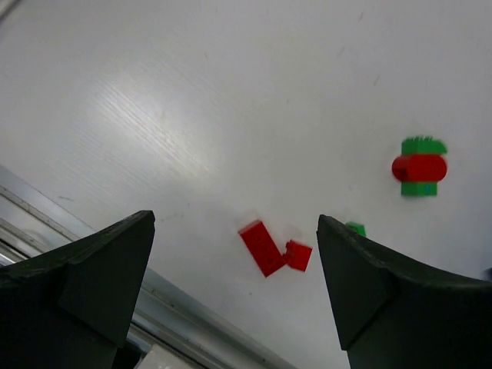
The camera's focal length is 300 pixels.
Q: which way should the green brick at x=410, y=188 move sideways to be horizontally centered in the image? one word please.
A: Left.
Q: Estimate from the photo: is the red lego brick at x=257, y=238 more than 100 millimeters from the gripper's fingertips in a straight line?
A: Yes.
